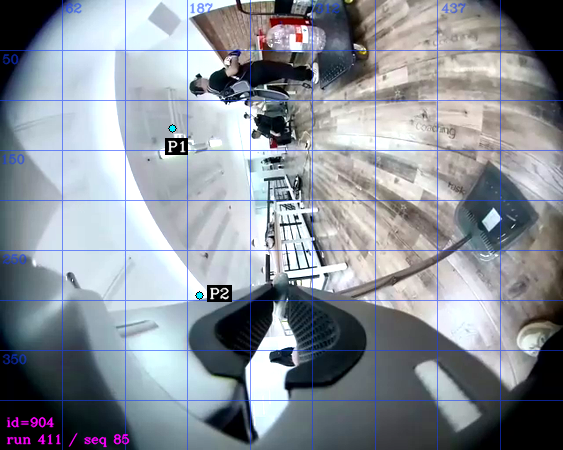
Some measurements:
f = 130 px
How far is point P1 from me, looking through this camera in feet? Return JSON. {"estimate_ft": 28.1}
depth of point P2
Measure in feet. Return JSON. {"estimate_ft": 28.1}
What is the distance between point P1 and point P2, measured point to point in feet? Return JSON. {"estimate_ft": 47.5}
